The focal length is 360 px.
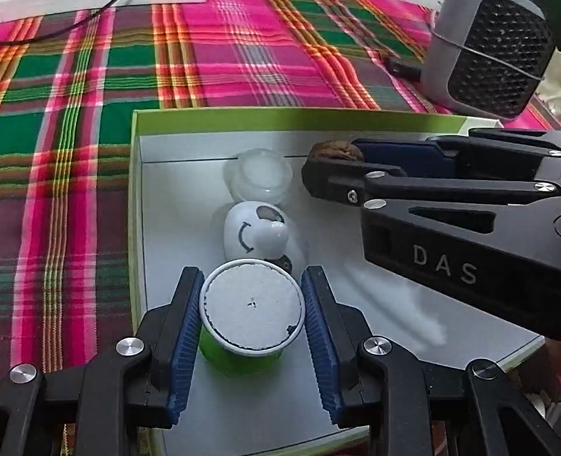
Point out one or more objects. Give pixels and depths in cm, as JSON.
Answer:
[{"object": "green cup", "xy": [246, 323], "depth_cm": 10.7}, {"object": "white round toy", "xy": [255, 231], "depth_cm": 14.0}, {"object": "translucent tub", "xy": [258, 172], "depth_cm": 16.3}]

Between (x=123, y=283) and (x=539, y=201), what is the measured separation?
0.150 metres

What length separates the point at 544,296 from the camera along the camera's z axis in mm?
63

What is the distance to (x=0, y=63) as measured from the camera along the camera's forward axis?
0.196 metres

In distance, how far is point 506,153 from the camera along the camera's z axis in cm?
13.0

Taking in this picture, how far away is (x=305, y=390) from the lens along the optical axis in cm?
13.2

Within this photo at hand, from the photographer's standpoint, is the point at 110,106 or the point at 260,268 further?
the point at 110,106

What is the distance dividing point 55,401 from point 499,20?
31.9 centimetres

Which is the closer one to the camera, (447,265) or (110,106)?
(447,265)

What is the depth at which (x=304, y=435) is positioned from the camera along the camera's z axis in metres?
0.121

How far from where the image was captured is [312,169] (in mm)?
166

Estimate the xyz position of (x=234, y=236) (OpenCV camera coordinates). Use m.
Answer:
(-0.018, 0.003, 0.139)

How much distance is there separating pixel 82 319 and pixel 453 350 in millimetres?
165

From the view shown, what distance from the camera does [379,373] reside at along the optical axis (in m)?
0.076

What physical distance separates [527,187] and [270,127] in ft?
0.404

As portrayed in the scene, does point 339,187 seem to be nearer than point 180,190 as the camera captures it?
Yes

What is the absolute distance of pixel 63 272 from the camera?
0.439ft

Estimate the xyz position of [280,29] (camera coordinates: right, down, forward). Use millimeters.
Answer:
(3, -181, 297)
